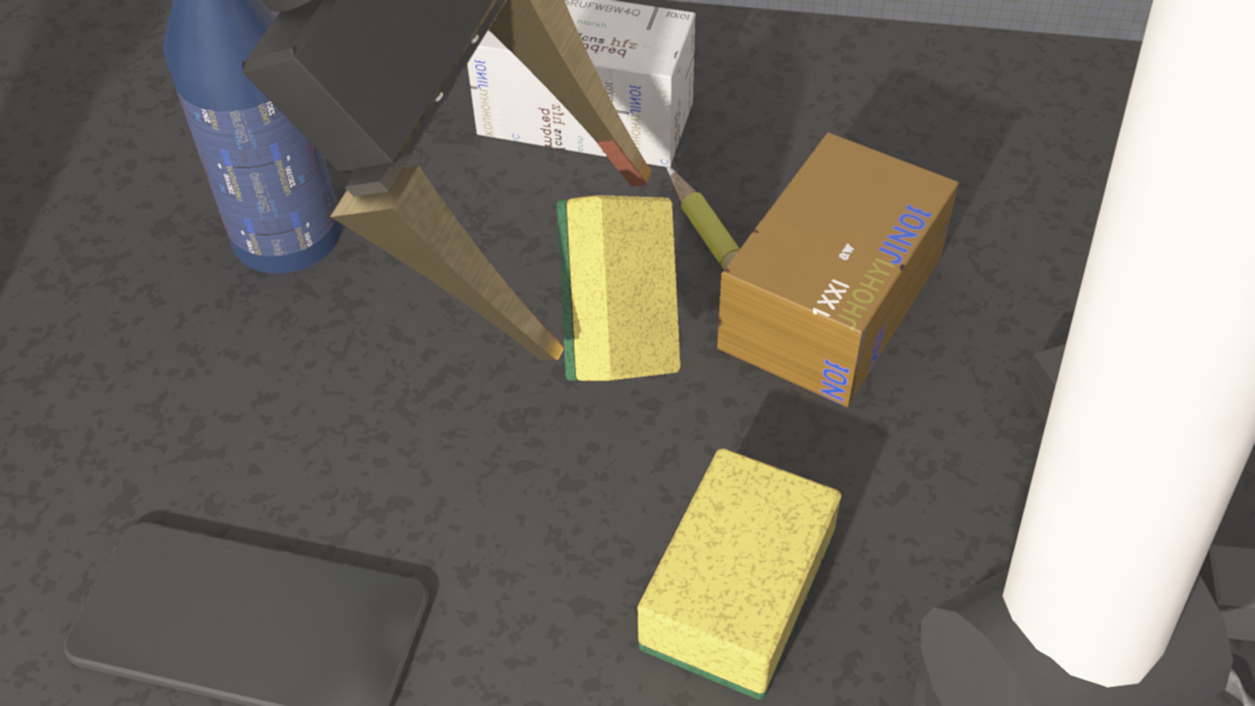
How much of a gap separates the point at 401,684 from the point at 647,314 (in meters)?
0.208

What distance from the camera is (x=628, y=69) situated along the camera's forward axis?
78.9cm

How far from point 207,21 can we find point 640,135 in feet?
0.879

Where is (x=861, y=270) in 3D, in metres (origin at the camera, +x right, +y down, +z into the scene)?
(0.120, -0.043, 0.701)

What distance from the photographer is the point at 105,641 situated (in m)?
0.638

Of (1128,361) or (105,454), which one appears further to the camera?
(105,454)

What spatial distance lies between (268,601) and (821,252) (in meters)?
0.326

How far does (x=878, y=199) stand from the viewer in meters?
0.733

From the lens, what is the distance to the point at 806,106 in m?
0.874

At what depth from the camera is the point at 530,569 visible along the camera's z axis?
66.8 centimetres

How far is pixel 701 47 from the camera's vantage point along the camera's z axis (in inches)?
35.89

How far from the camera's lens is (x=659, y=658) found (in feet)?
2.086

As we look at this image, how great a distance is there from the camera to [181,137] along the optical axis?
865 mm

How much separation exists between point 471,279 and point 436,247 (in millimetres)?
26

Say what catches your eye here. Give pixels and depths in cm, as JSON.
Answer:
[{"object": "sponge", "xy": [618, 287], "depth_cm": 64.1}, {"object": "box", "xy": [835, 267], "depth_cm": 70.3}]

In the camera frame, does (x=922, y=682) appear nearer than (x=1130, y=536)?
No

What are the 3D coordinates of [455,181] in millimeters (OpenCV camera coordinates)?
(-105, -105, 836)

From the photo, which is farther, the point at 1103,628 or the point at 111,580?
the point at 111,580
